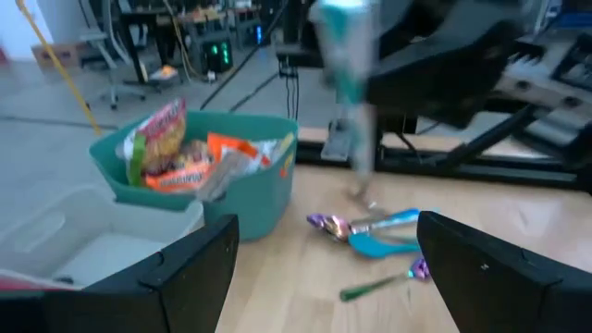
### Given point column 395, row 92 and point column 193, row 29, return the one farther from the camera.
point column 193, row 29

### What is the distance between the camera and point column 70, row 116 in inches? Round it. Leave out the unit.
128

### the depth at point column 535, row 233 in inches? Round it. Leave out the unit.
16

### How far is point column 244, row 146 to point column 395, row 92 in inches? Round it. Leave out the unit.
10

